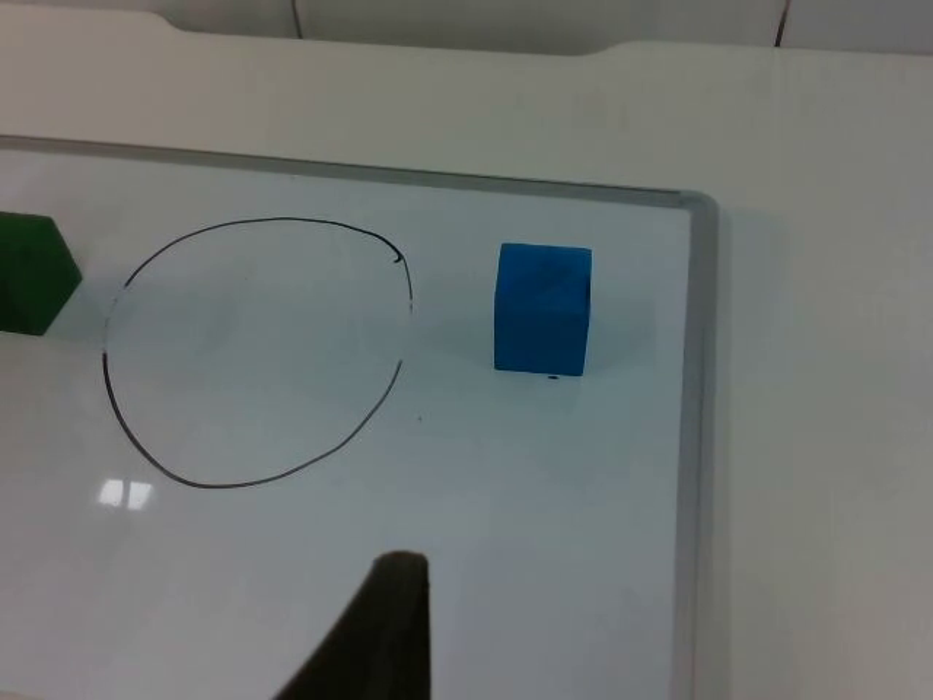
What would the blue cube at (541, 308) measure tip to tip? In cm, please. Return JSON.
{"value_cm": 6.8}
